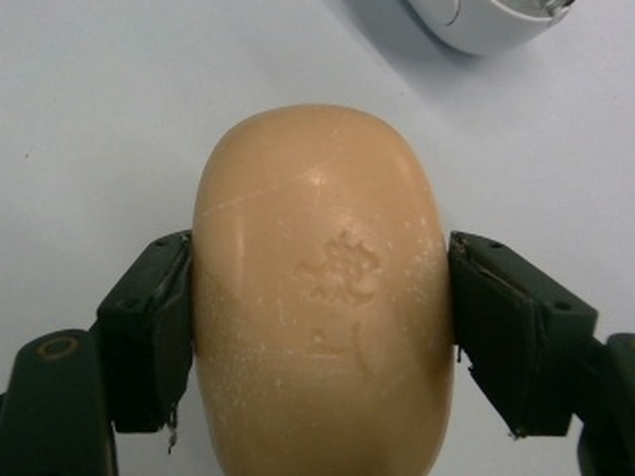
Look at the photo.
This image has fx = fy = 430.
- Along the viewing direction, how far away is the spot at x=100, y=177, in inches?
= 7.2
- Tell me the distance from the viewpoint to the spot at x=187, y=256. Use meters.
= 0.089
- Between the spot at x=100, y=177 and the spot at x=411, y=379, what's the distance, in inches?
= 6.4
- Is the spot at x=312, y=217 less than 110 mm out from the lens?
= Yep.
